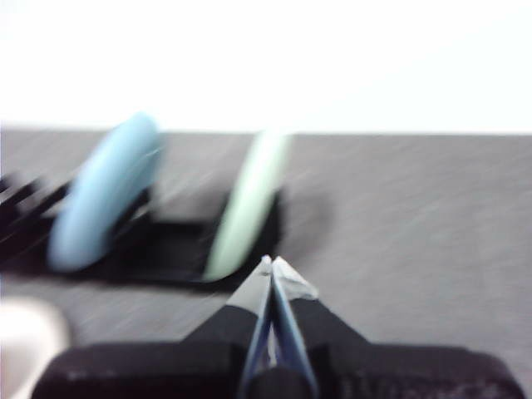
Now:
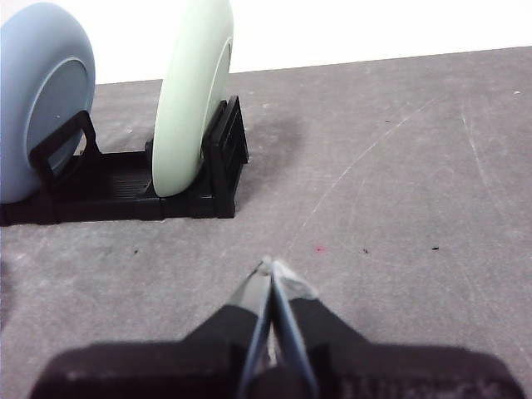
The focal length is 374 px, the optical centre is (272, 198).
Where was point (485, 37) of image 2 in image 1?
[510, 127]
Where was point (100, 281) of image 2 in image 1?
hidden
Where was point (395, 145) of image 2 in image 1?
[417, 239]
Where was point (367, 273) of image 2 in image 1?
hidden
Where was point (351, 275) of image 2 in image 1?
hidden
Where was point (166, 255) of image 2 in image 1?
hidden
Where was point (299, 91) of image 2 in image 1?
[333, 163]
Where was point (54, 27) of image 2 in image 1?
[142, 130]
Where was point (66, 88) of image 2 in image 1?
[141, 171]
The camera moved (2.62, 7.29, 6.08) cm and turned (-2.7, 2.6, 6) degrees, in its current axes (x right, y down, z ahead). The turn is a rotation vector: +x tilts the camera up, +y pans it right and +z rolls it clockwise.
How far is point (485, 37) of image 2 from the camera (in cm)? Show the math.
In image 1: (510, 127)
Lens distortion: small
Without the rotation = (510, 127) rotated by (2.7, -2.6, -6) degrees = (480, 87)
Disparity in y = 87 − 37 = 50 px
Pixels from centre = 87 − 198 = -111 px
Depth = (focal length × move down − pixels from centre × move ahead) / disparity = (374 × 7.29 − (-111) × 6.08) / 50 = (2726.46 − (-674.88)) / 50 = 3401.34 / 50 = 68.0 cm
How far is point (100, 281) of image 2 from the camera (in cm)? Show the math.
In image 1: hidden, so can't triangulate
Estimated depth ≈ 30.4 cm
